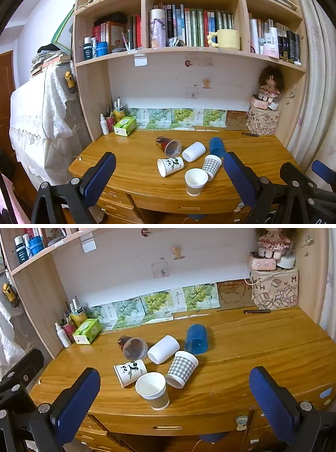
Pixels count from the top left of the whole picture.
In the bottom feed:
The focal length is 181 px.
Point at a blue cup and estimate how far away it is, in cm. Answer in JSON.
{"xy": [196, 338], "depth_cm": 54.2}
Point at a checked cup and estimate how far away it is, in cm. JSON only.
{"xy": [182, 368], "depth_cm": 44.7}
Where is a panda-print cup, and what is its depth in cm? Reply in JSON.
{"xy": [131, 373], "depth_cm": 47.9}
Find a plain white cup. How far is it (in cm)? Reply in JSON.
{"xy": [163, 350], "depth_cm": 54.5}
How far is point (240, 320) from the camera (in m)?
0.668
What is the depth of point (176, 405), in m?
0.412
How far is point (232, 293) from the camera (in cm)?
80.6
